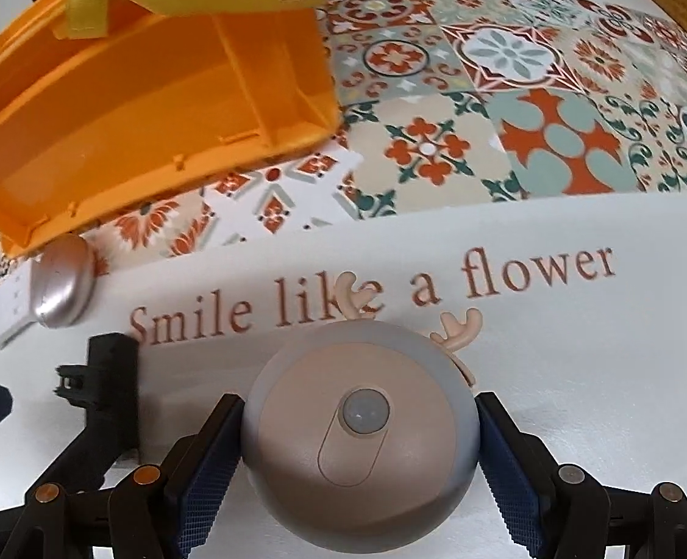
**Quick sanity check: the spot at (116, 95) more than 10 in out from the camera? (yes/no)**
No.

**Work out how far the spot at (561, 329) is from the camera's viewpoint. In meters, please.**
Depth: 0.159 m.

